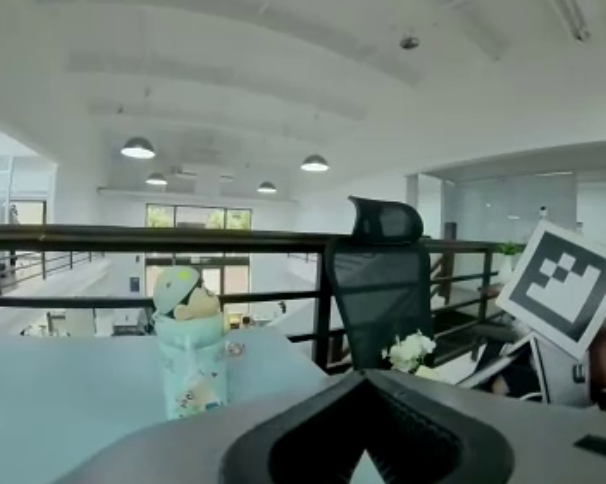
When the spot at pixel (424,24) and the spot at pixel (438,226) are compared by camera distance, the farther is the spot at pixel (438,226).
The estimated depth of the spot at pixel (197,90) from the camera is 12.9 ft.
Between the spot at pixel (537,174) and the spot at pixel (198,97), the distance is 19.3 ft.
Between the spot at pixel (166,386) and the spot at pixel (198,97), the one closer to the camera is the spot at pixel (166,386).
The direct distance between the spot at pixel (489,47) and the spot at pixel (166,386) works out to 14.5 ft.
From where the picture was taken, the spot at pixel (489,47) is about 8.2 ft away.
The spot at pixel (197,90) and the spot at pixel (424,24) sit about 12.0 ft from each other.
The photo places the spot at pixel (537,174) at a depth of 10.5 ft.
